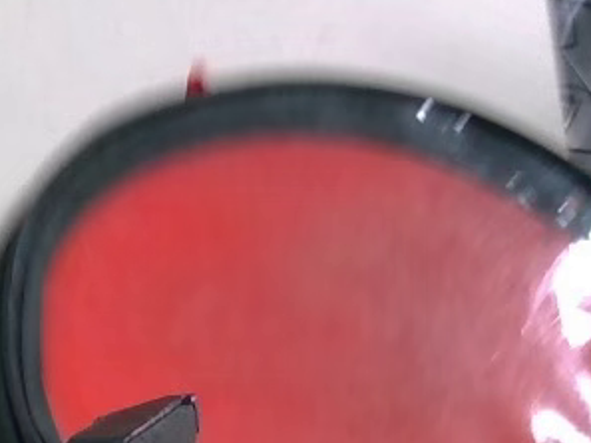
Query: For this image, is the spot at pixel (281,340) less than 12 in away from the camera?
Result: yes
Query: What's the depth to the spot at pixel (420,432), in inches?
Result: The depth is 6.7 in.
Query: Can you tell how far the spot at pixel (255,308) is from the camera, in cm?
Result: 18.5 cm from the camera.
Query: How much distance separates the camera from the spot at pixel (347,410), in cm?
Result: The depth is 17.0 cm.
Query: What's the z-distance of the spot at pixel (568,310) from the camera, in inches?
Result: The camera is 8.3 in from the spot at pixel (568,310).
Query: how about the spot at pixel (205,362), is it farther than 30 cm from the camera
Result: no
